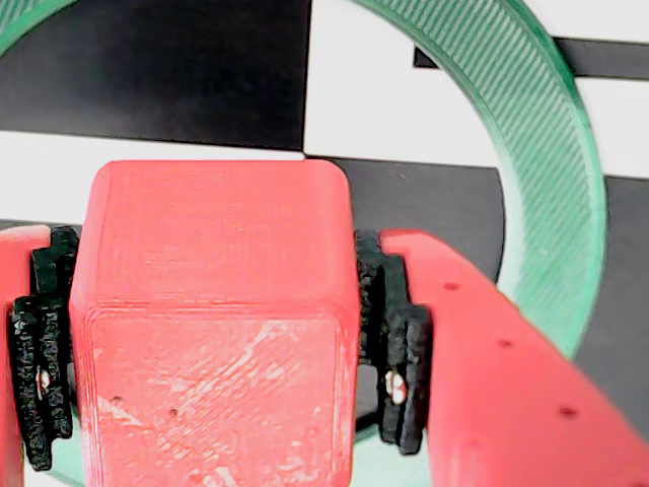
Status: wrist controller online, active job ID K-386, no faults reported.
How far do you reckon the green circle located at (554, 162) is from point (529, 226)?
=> 0.007 m
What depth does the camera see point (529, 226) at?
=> 0.064 m
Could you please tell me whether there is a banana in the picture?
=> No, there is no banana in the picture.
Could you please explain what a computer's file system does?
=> A file system organises how data is stored, named and retrieved on a storage device.
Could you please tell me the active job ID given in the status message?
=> K-386
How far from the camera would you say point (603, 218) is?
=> 0.063 m
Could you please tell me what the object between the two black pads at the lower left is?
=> A pinkish-red cube.
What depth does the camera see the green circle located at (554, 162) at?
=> 0.061 m
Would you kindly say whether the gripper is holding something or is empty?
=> The gripper is holding something between its fingers.
